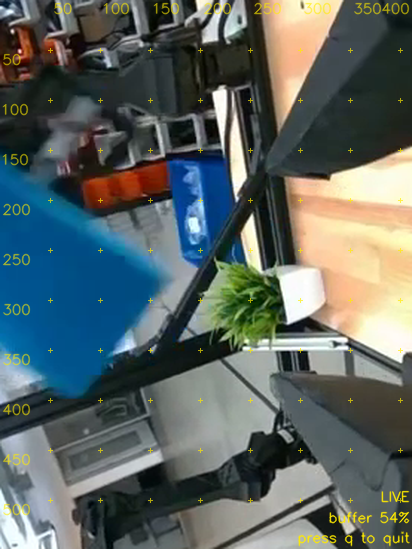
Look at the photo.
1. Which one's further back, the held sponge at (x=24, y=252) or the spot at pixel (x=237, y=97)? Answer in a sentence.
The spot at pixel (x=237, y=97) is more distant.
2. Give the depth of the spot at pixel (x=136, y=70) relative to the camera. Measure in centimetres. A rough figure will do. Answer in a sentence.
The spot at pixel (x=136, y=70) sits about 58 centimetres away.
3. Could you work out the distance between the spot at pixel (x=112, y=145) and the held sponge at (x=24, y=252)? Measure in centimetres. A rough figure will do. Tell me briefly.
Close to 222 centimetres.
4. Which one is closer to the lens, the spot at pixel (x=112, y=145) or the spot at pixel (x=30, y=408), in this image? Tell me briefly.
Looks like the spot at pixel (x=30, y=408).
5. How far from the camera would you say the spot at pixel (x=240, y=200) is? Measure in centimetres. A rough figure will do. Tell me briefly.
Approximately 66 centimetres.
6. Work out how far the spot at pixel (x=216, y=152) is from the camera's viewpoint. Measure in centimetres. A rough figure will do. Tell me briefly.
232 centimetres from the camera.
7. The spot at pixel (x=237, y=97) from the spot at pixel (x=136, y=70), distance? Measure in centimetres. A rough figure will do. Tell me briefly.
Roughly 16 centimetres.
